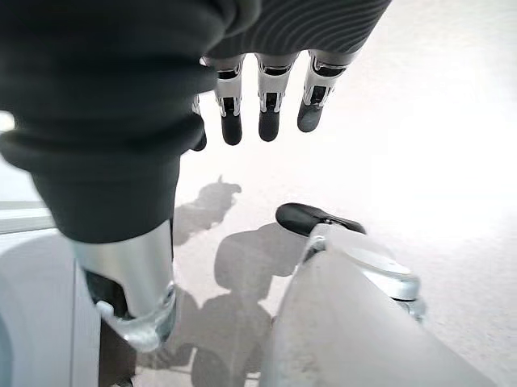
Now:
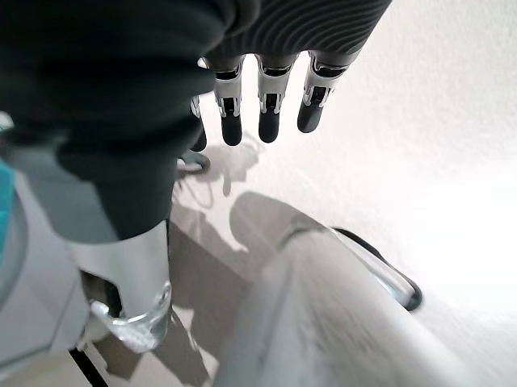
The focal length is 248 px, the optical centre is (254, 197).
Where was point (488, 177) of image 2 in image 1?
[375, 120]
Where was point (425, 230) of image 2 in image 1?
[353, 179]
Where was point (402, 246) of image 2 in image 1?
[343, 198]
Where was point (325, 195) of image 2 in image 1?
[272, 186]
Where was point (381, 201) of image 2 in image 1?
[313, 171]
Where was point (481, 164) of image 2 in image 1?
[366, 113]
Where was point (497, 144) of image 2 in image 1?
[370, 95]
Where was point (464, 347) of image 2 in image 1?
[424, 254]
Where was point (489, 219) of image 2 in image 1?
[391, 149]
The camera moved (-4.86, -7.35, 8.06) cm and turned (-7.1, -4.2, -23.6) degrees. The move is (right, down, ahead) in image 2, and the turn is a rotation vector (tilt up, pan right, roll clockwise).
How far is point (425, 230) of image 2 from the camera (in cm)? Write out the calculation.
Same point in image 1: (353, 179)
Lens distortion: small
Without the rotation = (353, 179) rotated by (7.1, 4.2, 23.6) degrees = (380, 194)
Parallax in x = 380 - 425 = -45 px
Pixels from centre = 380 - 254 = 126 px
Depth = (focal length * move right - pixels from centre * move ahead) / parallax = (248 * (-4.86) - 126 * 8.06) / (-45) = (-1205.28 - 1015.56) / (-45) = -2220.84 / (-45) = 49.4 cm
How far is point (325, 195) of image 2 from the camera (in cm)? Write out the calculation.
Same point in image 1: (272, 186)
Lens distortion: small
Without the rotation = (272, 186) rotated by (7.1, 4.2, 23.6) degrees = (300, 168)
Parallax in y = 168 - 195 = -27 px
Pixels from centre = 168 - 197 = -29 px
Depth = (focal length * move down - pixels from centre * move ahead) / parallax = (248 * (-7.35) - (-29) * 8.06) / (-27) = (-1822.8 - (-233.74)) / (-27) = -1589.06 / (-27) = 58.9 cm
